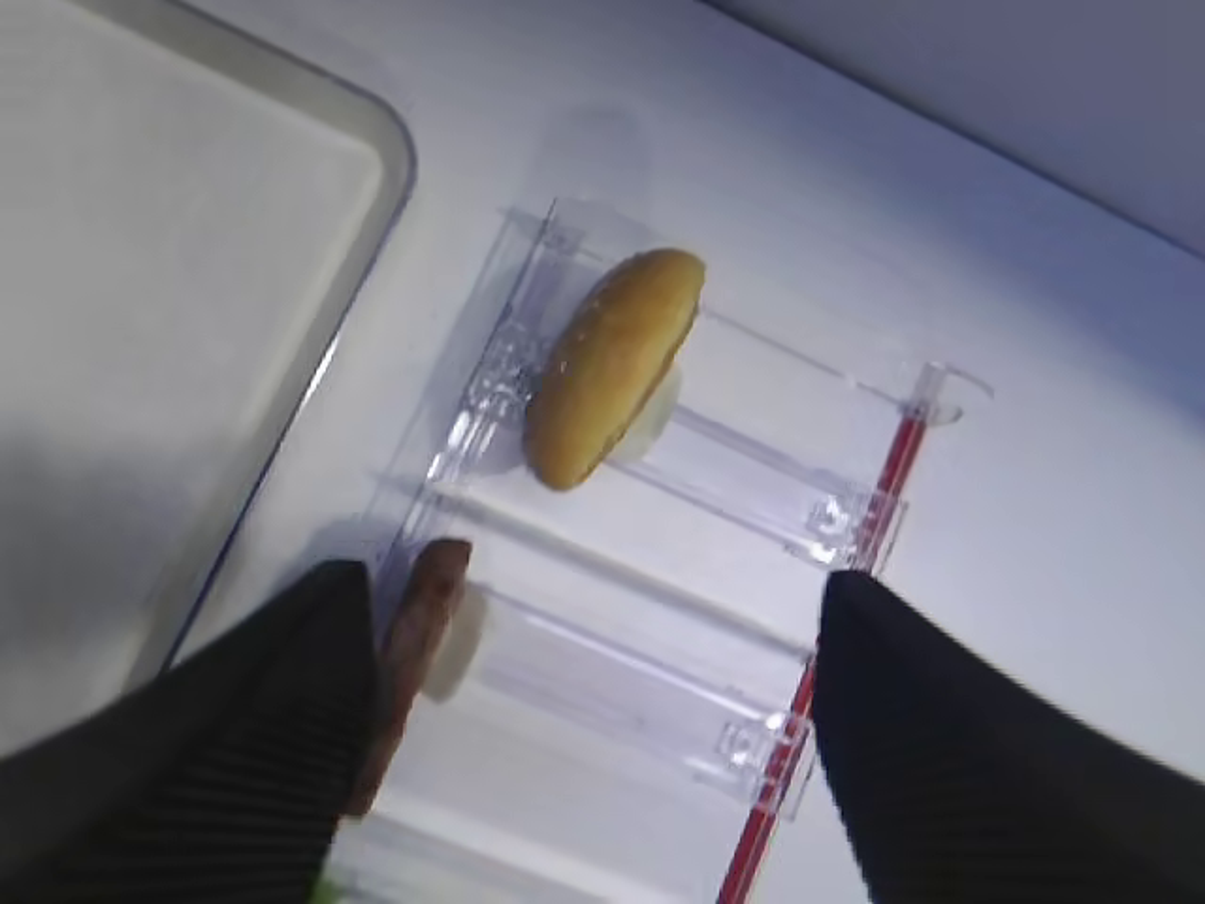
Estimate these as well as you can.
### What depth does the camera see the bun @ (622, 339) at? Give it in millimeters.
about 282 mm

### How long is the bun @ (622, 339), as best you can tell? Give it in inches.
about 3.4 in

